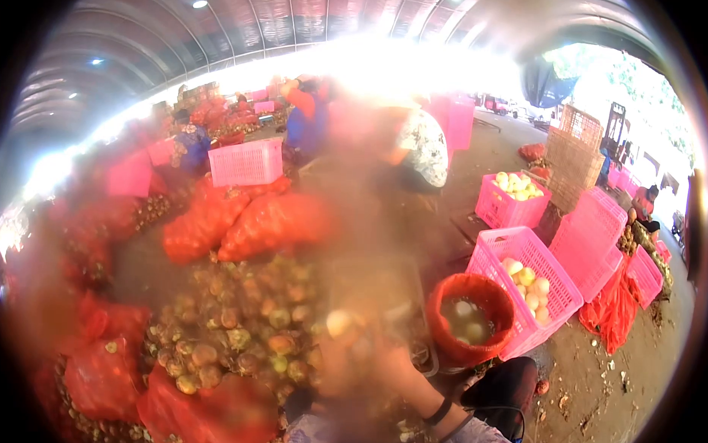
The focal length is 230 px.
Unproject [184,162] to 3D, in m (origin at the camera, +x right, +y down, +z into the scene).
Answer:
(-1.714, -0.608, 1.845)

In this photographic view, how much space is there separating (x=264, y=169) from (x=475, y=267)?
55.56 inches

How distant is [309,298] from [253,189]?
1.028 metres

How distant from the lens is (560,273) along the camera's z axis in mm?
686

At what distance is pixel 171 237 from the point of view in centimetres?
123.4

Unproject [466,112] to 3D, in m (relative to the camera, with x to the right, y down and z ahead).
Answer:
(1.058, -1.025, 1.820)

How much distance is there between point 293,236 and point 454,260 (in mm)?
989

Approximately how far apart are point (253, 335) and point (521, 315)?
0.997 m

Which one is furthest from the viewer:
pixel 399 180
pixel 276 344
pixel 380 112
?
pixel 399 180

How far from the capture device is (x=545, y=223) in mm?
1370

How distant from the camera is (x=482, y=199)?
1.379 meters

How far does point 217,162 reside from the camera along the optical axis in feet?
4.880

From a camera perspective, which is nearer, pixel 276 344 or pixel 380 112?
pixel 276 344

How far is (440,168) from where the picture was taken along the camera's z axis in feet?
4.311

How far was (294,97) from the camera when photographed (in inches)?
59.12

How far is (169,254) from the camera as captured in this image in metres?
1.225

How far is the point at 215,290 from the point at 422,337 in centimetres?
89.9

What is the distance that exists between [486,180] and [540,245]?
61.0 cm

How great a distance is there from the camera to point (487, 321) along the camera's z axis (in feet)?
2.384

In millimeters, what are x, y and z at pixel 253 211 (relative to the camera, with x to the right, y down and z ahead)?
(-574, -62, 1251)

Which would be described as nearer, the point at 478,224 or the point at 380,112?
the point at 380,112

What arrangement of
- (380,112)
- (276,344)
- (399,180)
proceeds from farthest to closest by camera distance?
1. (399,180)
2. (380,112)
3. (276,344)
